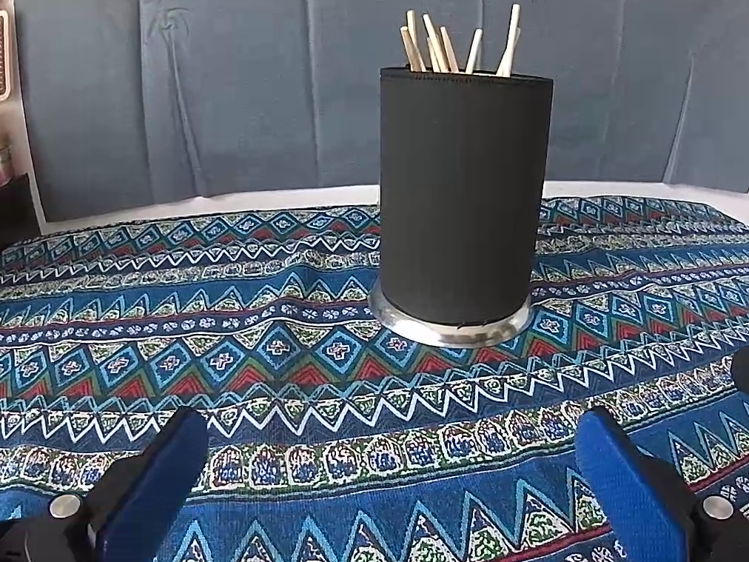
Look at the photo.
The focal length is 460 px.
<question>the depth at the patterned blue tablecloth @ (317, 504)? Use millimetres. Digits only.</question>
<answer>180</answer>
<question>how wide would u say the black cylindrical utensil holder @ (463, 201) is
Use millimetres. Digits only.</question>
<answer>98</answer>
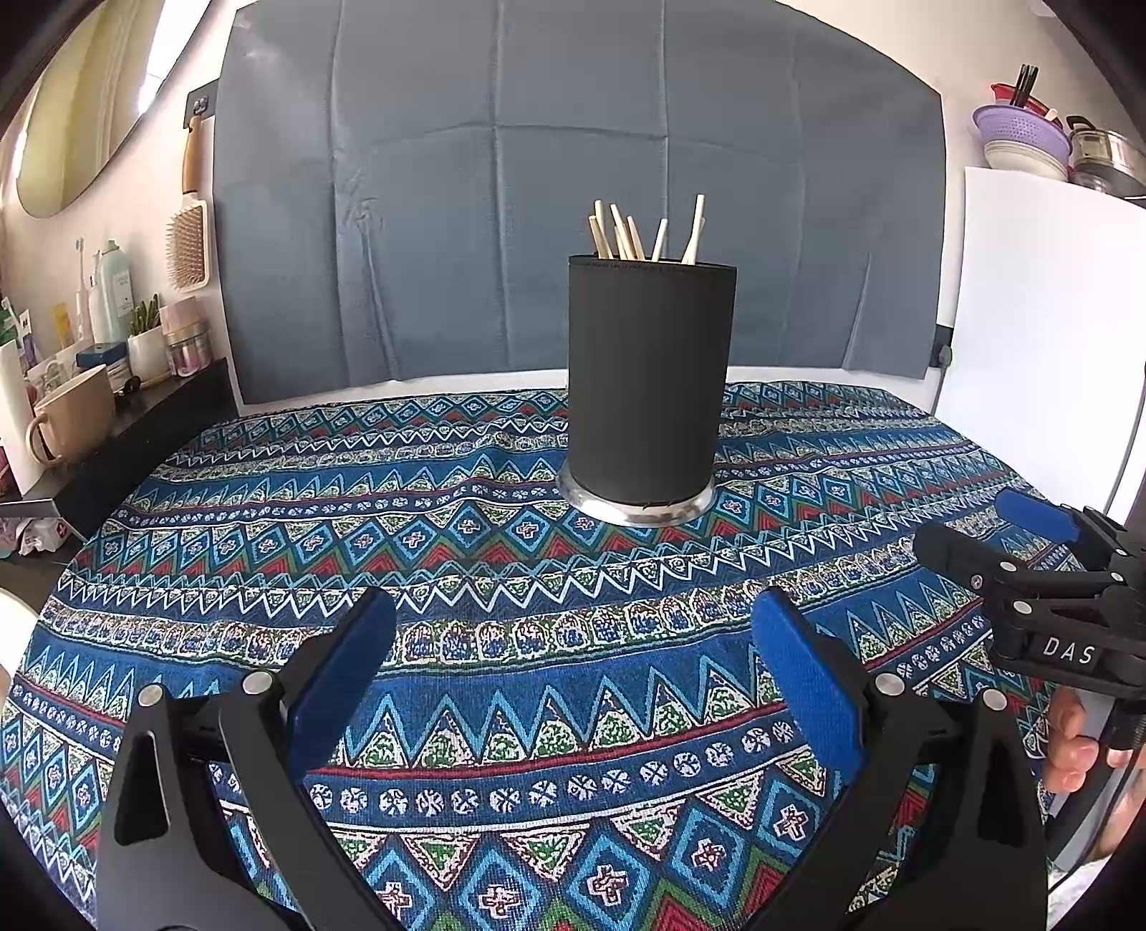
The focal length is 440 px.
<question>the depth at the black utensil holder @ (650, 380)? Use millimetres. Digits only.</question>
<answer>244</answer>
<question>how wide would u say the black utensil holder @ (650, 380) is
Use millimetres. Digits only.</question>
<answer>97</answer>
